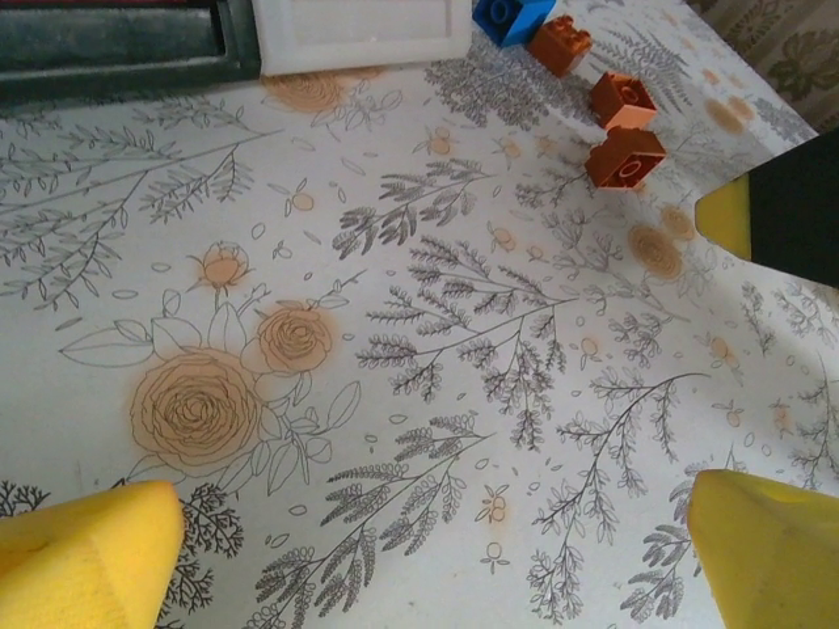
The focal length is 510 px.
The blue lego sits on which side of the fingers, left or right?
right

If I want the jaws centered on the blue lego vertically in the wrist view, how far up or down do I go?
up by 9.9 cm

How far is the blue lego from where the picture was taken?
about 33.2 cm

